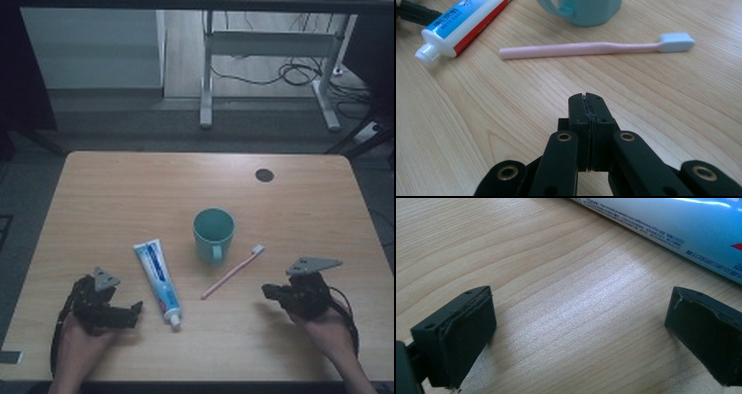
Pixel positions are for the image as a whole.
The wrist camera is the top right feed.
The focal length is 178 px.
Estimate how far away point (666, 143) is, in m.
0.128
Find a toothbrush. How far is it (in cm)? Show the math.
Position in the image: (592, 48)
Opposite edges: (499, 54), (694, 41)
Apparent size = √((694 − 499)² + (54 − 41)²) = 195 px
Actual size ≈ 18.9 cm
Distance from the camera = focal length × actual size ÷ apparent size = 178 × 18.9 ÷ 195 = 17.3 cm
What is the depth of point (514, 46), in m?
0.202
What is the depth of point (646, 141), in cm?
13.1
